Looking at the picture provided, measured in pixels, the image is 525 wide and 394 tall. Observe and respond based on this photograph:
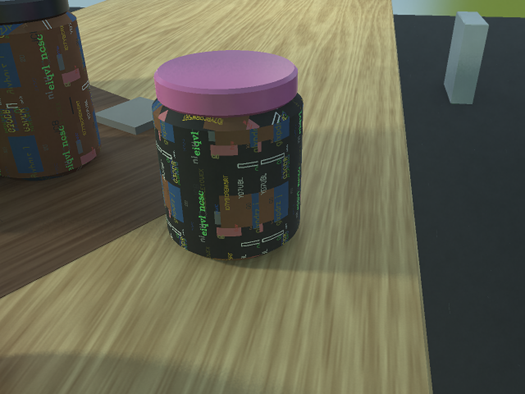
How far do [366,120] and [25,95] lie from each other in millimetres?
303

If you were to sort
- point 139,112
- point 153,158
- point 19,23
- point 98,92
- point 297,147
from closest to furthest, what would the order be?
point 297,147
point 19,23
point 153,158
point 139,112
point 98,92

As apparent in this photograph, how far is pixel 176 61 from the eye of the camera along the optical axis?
0.936 ft

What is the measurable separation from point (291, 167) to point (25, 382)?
0.169 m

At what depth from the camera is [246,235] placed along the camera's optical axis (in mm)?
281

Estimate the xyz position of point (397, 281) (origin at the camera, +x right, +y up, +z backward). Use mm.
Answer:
(76, -47, -278)

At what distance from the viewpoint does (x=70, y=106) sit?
1.217ft

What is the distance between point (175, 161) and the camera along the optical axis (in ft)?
0.875

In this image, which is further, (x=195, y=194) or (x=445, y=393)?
(x=445, y=393)

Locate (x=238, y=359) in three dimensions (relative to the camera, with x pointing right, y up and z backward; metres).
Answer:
(-0.011, -0.076, -0.231)

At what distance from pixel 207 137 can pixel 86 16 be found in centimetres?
86.4

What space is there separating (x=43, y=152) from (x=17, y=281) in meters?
0.123

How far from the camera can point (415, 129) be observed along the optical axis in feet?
7.087

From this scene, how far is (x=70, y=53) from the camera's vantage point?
36.1 centimetres

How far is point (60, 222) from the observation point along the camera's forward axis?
334 millimetres

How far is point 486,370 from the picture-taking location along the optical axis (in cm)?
104.1

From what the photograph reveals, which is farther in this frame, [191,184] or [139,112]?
[139,112]
